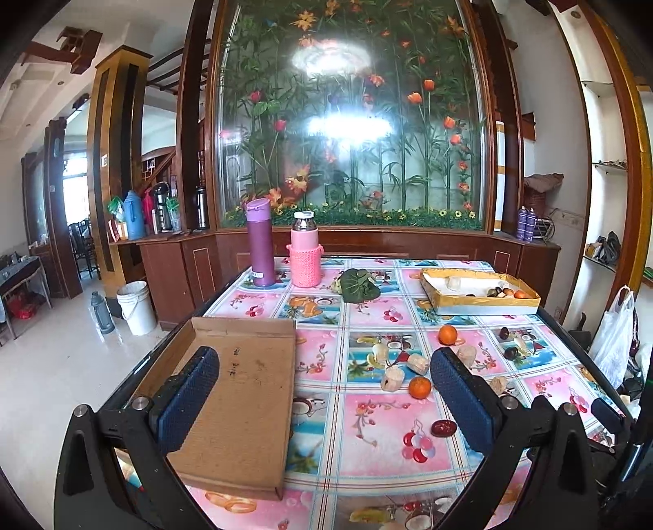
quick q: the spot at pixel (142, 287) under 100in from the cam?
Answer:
yes
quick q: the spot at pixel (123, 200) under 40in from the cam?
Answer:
no
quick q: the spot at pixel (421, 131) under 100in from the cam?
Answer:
yes
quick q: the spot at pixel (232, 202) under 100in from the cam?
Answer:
yes
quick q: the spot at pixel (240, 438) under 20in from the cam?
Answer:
yes
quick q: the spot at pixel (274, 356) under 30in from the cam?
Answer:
yes
